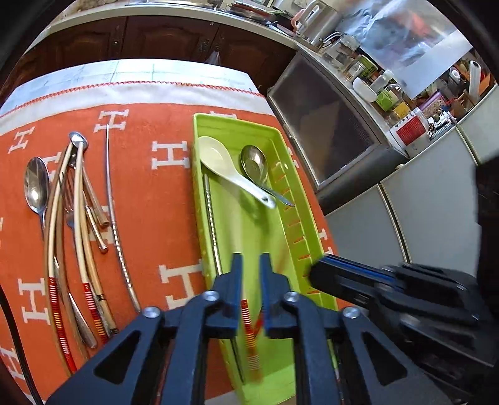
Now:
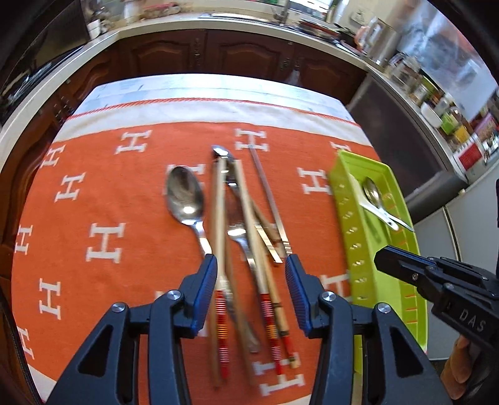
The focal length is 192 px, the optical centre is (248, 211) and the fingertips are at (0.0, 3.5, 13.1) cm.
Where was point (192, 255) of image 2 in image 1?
[37, 242]
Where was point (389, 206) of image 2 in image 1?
[277, 178]
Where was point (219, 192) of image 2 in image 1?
[59, 178]
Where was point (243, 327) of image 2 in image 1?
[76, 317]
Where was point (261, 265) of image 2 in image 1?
[82, 252]
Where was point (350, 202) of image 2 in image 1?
[194, 173]
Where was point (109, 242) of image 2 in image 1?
out of view
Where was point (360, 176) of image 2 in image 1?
[238, 145]
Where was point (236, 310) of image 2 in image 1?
[66, 299]
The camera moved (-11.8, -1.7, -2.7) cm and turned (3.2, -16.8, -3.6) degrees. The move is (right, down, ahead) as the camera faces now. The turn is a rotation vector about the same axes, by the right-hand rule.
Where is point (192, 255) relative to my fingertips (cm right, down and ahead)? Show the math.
In image 1: (37, 242)
Lens distortion: too large to triangulate
Depth by eye ≈ 18.0 cm
Right of the camera ≈ -5.5 cm
Down from the camera ≈ 4.3 cm
From the fingertips = (right, down, depth) - fingertips = (-5.5, 4.3, 18.0) - (0.0, 3.5, 13.1) = (-5.5, 0.8, 4.9) cm
Is that point where the fingertips would close? no
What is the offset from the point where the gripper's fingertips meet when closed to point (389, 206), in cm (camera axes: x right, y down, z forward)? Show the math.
In image 1: (277, 178)
Lens distortion: too large to triangulate
Depth by eye ≈ 24.9 cm
Right of the camera ≈ 22.7 cm
Down from the camera ≈ -0.8 cm
From the fingertips = (right, down, depth) - fingertips = (22.7, -0.8, 24.9) - (0.0, 3.5, 13.1) = (22.7, -4.3, 11.8) cm
Is that point where the fingertips would close? no
